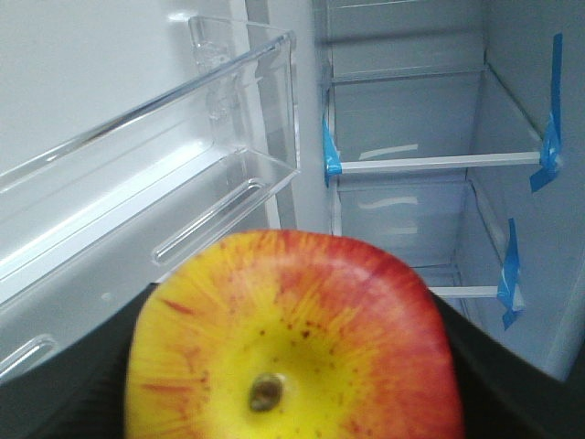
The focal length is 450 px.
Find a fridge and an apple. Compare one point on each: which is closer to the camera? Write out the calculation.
Fridge: at (124, 100), depth ≈ 25.4 cm
Apple: at (285, 334), depth ≈ 8.1 cm
Depths: 8.1 < 25.4
Closer: apple
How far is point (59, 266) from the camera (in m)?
0.225
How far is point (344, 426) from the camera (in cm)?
7.4
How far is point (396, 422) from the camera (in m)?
0.068
